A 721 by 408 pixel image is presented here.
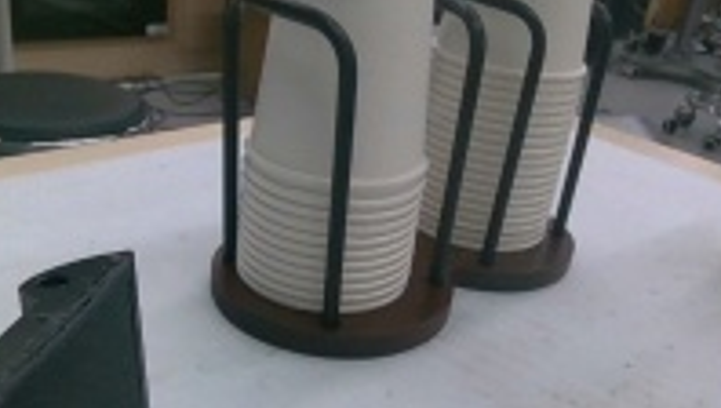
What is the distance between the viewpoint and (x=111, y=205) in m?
0.415

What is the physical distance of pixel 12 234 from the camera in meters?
0.371

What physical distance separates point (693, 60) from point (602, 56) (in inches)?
147.67

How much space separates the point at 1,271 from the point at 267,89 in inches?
5.62

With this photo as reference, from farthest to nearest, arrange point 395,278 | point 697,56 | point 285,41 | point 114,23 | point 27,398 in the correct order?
1. point 697,56
2. point 114,23
3. point 395,278
4. point 285,41
5. point 27,398

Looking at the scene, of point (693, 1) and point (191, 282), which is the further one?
point (693, 1)

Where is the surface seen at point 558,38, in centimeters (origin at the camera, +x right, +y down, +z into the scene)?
(8.8, -7.3, 35.9)

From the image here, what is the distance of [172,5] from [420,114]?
282.4cm

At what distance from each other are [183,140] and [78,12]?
2.463 meters

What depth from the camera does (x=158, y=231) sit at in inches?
15.48

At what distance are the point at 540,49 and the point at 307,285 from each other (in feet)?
0.456

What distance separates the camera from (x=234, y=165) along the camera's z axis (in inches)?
13.17

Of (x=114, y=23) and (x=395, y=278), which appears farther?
(x=114, y=23)

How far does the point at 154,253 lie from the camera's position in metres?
0.373

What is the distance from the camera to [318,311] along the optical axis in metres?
0.317

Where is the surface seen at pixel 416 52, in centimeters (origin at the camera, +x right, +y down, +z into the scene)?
(2.1, -5.5, 30.1)

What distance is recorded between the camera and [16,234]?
1.218 ft

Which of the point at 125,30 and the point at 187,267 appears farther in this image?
the point at 125,30

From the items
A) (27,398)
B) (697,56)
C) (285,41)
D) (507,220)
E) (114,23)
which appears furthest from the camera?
(697,56)

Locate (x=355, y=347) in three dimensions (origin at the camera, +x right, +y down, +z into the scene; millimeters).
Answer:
(-2, 57, 309)

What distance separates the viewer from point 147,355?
0.974 feet

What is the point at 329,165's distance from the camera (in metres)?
0.295

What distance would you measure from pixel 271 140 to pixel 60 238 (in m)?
0.133
